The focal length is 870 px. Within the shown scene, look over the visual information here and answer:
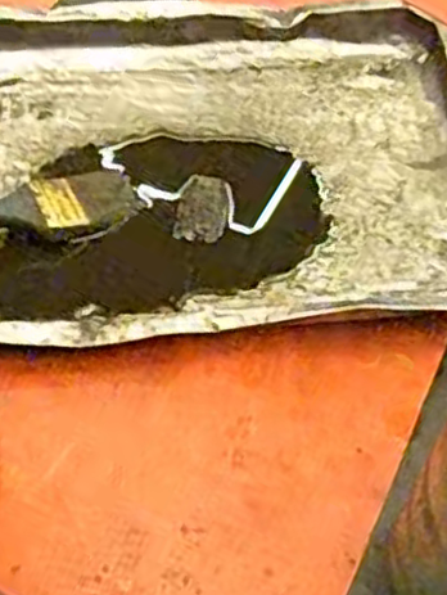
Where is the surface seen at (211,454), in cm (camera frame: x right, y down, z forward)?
(-0.7, 9.1, 50.5)

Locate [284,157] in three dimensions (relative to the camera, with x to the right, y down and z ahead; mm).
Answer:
(44, -102, 644)

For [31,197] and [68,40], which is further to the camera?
[68,40]

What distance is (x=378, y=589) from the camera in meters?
0.458

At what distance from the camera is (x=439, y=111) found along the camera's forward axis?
0.636 m

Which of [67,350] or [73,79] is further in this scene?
[73,79]

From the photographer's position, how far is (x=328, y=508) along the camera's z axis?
483mm

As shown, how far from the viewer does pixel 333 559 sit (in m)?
0.466

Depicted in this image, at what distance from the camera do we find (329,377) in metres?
0.530

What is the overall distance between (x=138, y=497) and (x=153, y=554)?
35 mm

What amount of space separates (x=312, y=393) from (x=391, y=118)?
0.235 metres

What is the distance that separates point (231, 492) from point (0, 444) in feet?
0.449

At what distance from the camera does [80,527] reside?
47.8cm

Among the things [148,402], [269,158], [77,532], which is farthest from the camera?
[269,158]

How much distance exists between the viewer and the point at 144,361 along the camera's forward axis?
544 millimetres

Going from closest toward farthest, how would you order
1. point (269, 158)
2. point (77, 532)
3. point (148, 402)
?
point (77, 532)
point (148, 402)
point (269, 158)

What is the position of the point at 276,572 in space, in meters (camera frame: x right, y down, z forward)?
(0.028, 0.146, 0.462)

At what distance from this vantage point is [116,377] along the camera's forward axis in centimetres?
53.6

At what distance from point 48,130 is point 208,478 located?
0.976ft

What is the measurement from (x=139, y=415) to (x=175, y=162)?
209 millimetres

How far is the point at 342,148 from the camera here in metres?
0.647

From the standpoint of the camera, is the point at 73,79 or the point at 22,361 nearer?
the point at 22,361

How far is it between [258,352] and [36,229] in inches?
6.52
